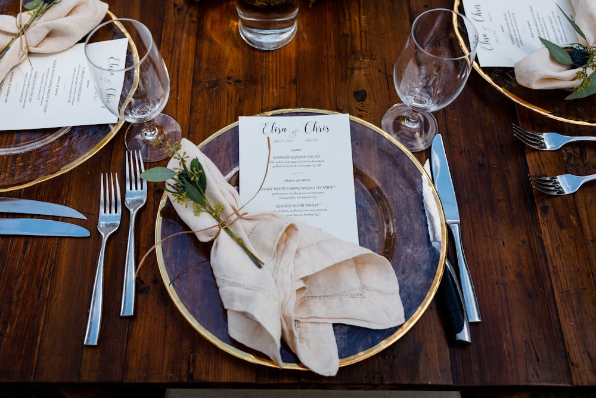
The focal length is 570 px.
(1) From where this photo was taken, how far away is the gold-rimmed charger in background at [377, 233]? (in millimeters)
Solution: ~626 mm
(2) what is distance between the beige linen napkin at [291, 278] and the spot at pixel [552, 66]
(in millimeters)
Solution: ~418 mm
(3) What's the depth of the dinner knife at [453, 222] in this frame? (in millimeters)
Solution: ~649 mm
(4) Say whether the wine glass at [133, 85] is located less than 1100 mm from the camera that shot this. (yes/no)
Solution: yes
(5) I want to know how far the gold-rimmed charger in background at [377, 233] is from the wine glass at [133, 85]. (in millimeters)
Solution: ~318 mm
